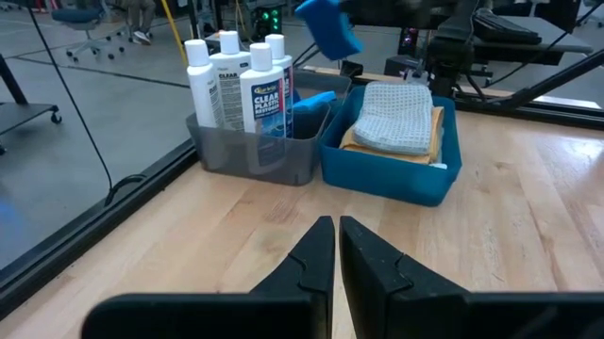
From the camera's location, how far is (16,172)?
190.0 cm

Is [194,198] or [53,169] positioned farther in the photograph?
[53,169]

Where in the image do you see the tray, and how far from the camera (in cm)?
(247, 154), 42.9 cm

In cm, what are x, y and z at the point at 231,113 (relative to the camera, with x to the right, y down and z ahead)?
(-11.2, -9.1, 46.9)

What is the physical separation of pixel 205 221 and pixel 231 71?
22.7 cm

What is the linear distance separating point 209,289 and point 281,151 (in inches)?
7.58

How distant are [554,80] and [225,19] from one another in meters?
4.544

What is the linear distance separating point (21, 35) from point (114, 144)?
12.476 ft

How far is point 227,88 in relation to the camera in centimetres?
47.0

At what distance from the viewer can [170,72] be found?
348.5cm

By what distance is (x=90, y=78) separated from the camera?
130.43 inches

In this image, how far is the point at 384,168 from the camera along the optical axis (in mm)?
397

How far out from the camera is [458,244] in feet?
1.174

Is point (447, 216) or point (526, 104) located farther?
point (526, 104)

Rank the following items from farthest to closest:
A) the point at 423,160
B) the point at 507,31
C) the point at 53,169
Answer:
the point at 53,169 > the point at 507,31 > the point at 423,160

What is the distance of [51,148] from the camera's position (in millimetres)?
2148

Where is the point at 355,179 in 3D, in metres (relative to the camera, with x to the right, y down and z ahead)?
(0.071, 0.010, 0.426)

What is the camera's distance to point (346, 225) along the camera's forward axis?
0.315ft
